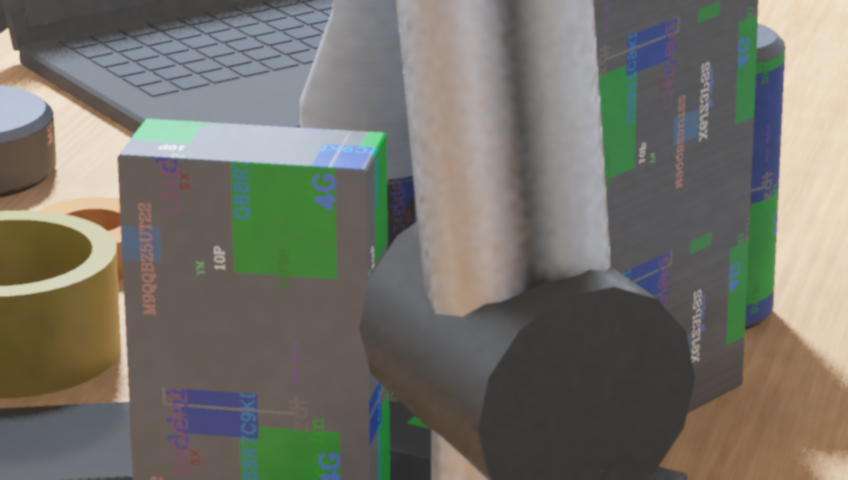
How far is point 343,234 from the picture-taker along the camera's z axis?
1008 millimetres

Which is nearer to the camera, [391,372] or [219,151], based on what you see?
[391,372]

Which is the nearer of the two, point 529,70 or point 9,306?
point 529,70

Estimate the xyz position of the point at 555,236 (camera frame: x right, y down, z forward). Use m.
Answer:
(0.037, -0.001, 0.801)

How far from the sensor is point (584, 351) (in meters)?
0.81

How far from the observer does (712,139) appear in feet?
3.85

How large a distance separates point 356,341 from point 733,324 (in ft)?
0.82

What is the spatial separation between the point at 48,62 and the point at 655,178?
0.55 metres

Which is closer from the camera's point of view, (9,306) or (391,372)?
(391,372)

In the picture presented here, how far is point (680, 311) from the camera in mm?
1187

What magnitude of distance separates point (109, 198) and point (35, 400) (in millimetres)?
187

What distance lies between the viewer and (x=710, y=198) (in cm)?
118.2

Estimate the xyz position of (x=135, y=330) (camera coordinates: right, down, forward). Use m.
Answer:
(-0.104, 0.033, 1.037)

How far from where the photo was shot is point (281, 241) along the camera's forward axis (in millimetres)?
1013

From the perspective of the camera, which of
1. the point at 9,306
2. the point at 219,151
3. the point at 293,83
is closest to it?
the point at 219,151

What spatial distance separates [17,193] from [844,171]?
1.386ft

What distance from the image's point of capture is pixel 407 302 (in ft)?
2.75

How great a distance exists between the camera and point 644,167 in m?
1.14

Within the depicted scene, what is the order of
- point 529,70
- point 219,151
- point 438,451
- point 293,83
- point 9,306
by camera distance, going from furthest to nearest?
point 293,83
point 9,306
point 219,151
point 438,451
point 529,70

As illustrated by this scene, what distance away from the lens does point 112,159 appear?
1493 millimetres

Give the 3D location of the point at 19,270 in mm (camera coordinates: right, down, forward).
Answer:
(-183, 14, 1300)

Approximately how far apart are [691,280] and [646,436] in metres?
0.37

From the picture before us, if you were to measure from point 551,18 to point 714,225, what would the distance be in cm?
42.6
